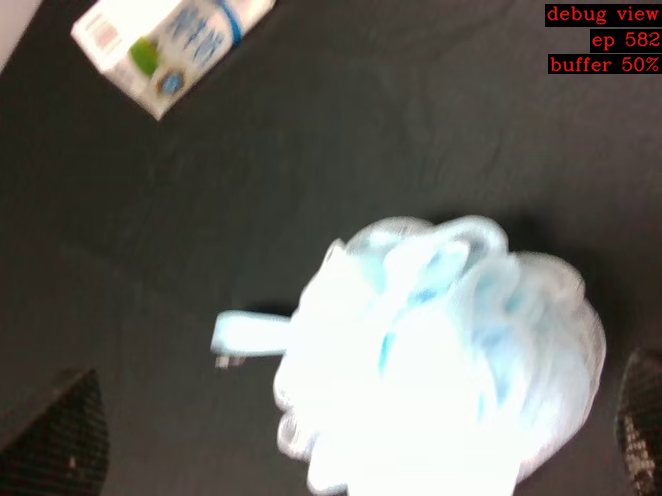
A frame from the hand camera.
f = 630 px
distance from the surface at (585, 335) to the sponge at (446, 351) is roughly 6.9 cm
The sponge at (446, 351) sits 25.0 cm from the camera.
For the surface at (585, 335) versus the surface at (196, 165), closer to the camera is the surface at (585, 335).
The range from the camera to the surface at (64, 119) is 44.9 cm.
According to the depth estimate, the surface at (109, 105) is 44.2 cm from the camera.
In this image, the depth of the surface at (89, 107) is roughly 44.6 cm.
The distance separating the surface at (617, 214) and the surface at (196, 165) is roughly 25.7 cm.
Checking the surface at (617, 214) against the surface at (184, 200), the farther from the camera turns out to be the surface at (184, 200).
